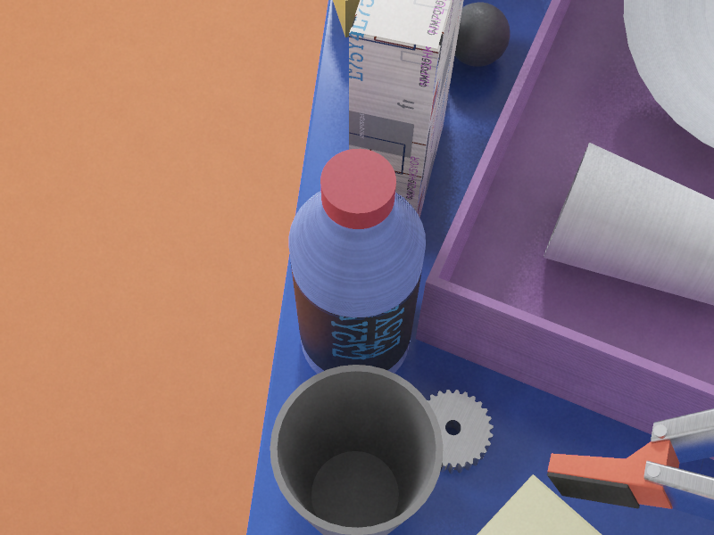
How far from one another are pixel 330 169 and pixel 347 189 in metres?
0.01

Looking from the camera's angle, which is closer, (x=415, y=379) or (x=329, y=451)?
(x=329, y=451)

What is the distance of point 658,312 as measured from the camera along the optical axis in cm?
51.3

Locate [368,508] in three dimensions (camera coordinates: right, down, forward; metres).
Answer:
(0.006, 0.123, 0.462)

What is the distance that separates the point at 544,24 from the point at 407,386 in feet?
0.78

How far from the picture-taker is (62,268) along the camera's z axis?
4.843ft

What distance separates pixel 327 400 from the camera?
0.41 meters

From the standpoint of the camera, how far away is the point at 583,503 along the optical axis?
0.47 metres

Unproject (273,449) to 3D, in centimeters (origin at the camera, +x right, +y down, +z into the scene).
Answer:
(-3.5, 7.7, 38.0)

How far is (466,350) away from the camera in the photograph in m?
0.49

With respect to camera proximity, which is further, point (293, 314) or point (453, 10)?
point (293, 314)

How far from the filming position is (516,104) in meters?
0.50

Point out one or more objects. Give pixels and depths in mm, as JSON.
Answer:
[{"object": "gear", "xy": [466, 426], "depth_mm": 471}, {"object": "cup", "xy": [356, 450], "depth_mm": 474}]

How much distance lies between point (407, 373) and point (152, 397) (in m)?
0.96

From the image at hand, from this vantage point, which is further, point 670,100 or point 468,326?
point 670,100

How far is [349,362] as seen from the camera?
0.46 meters

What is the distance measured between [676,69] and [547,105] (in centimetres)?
8.0

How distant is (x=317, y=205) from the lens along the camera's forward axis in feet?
1.26
